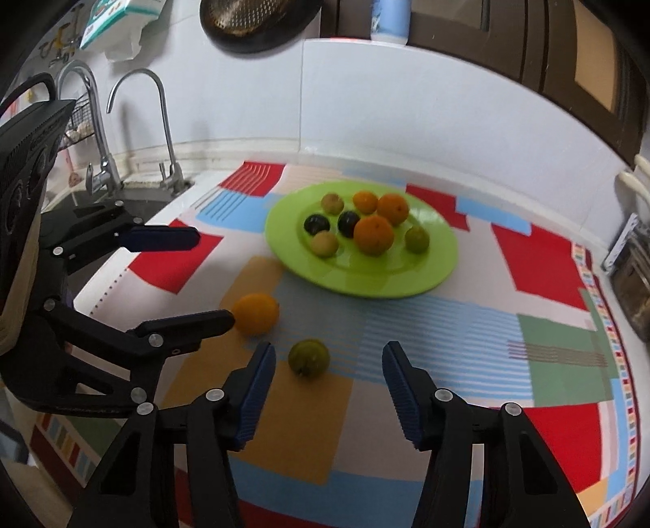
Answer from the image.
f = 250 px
Looking at the picture, what's the actual width of the green fruit @ <308, 358> (cm)?
2.7
what is distance between the green fruit @ <308, 358> and the orange @ <256, 312>
Answer in cm.
5.0
Which of the green plate @ <396, 273> and the orange @ <256, 312> is at the greater distance from the camera?
green plate
Depth to the green fruit @ <308, 358>, please. Answer in cm.
15.5
